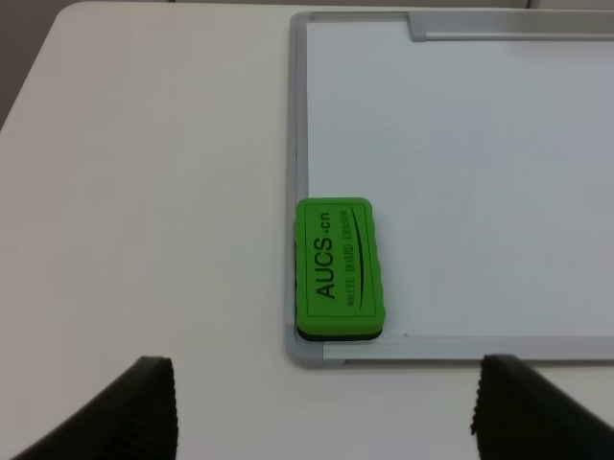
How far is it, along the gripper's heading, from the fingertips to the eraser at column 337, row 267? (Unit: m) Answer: 0.269
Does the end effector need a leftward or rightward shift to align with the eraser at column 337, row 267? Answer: right
